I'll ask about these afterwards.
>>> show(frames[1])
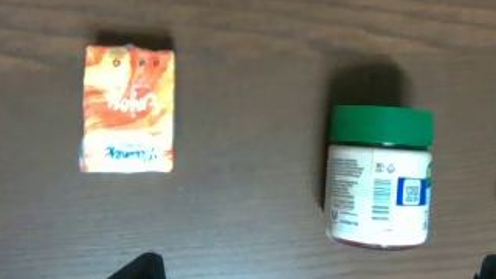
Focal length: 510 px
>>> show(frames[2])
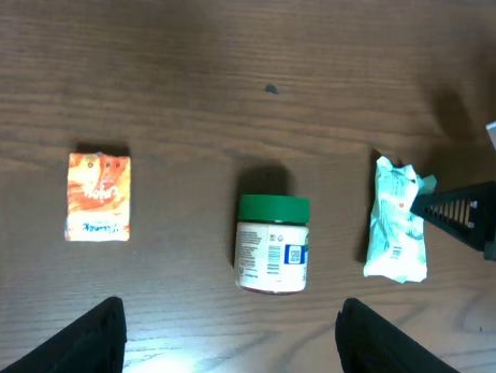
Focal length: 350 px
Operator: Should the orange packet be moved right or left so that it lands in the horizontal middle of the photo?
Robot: right
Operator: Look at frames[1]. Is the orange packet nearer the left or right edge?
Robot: left
